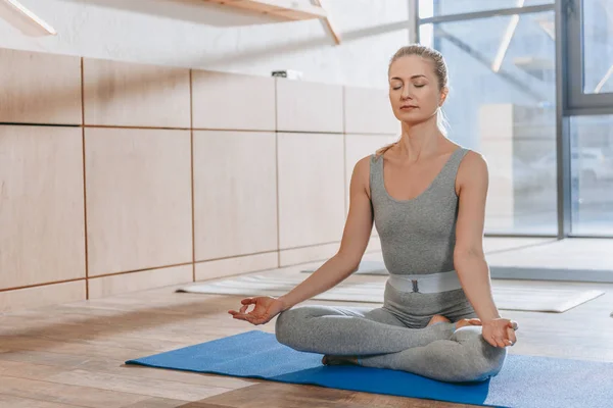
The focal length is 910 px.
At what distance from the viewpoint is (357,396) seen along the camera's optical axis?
206 cm

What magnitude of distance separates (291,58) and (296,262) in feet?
4.06

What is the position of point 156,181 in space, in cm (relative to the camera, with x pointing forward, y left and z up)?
(431, 71, 11)

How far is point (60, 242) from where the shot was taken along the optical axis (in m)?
3.81

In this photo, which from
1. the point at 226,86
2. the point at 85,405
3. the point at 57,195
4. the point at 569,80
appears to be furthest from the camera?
the point at 569,80

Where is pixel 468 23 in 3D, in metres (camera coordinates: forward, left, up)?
(6.83, -1.22, 1.36)

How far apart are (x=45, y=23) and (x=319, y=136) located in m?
2.40

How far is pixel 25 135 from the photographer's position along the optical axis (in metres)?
3.67

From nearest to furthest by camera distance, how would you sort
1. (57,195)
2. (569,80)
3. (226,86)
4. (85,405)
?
(85,405), (57,195), (226,86), (569,80)

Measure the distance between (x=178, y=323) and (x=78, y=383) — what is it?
0.93m

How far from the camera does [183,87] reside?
4.46 meters

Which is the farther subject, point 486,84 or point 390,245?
point 486,84

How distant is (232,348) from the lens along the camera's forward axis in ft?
8.79

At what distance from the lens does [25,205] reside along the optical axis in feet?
12.0

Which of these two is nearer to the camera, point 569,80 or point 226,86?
point 226,86

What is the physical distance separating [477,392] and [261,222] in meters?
3.07

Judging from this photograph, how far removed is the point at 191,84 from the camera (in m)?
4.52

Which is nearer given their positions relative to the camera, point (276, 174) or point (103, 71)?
point (103, 71)

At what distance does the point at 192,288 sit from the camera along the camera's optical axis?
13.8ft

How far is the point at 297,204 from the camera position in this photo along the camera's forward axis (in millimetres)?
5352

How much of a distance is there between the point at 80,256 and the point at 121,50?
39.1 inches

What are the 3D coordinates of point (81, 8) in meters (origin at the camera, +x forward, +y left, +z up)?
(4.00, 0.99, 0.86)

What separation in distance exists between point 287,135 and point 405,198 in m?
2.97
